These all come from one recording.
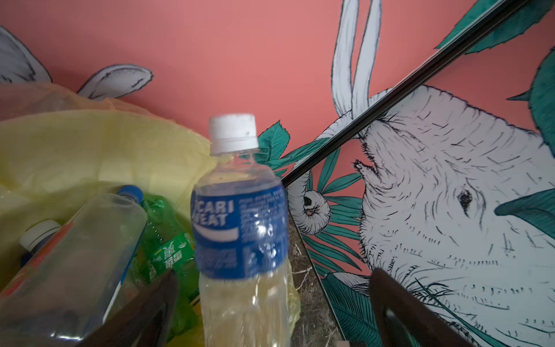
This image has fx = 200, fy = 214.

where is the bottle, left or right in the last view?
left
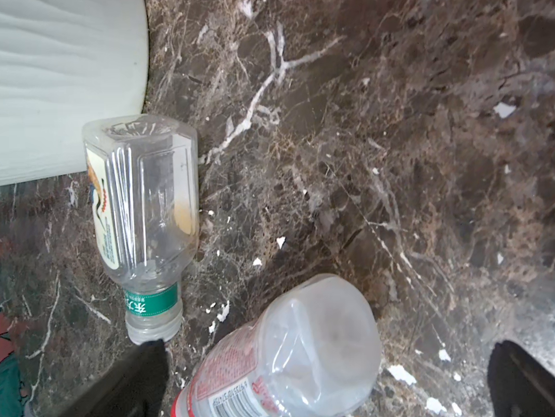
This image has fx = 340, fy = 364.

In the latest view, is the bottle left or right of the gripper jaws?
left
